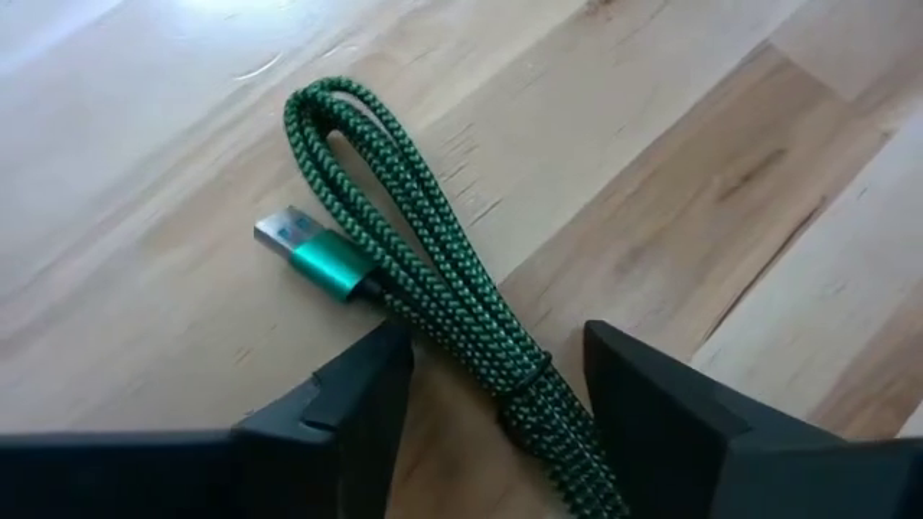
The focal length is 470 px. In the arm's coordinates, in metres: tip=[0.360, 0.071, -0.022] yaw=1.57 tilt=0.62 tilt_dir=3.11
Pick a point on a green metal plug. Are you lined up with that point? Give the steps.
Green metal plug: pixel (310, 250)
Going straight down, the gripper lands at: (507, 344)
Error right in the picture ≈ -0.042 m
Error up in the picture ≈ 0.018 m
Picture right, in the arm's axes = (cos(yaw), sin(yaw)) = (cos(1.57), sin(1.57)) = (0.001, 1.000)
Picture up, in the arm's axes = (-sin(yaw), cos(yaw)) = (-1.000, 0.001)
Move = error right × picture right + error up × picture up = -0.042 × (0.001, 1.000) + 0.018 × (-1.000, 0.001) = (-0.018, -0.042) m
Target = tip + move = (0.360, 0.071) + (-0.018, -0.042) = (0.342, 0.029) m
Length of the move = √((-0.018)² + (-0.042)²) = 0.046 m
Lined up (within 0.02 m)? 0.046 ≥ 0.02, so no
